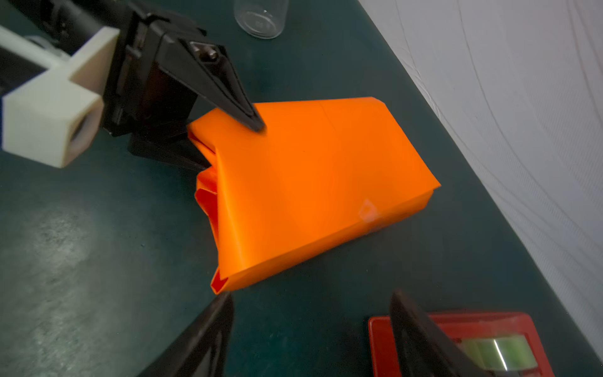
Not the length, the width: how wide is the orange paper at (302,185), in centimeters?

It's about 13.7cm across.

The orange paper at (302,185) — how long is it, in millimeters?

Around 222mm, longest side.

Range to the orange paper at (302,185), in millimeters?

Approximately 177mm.

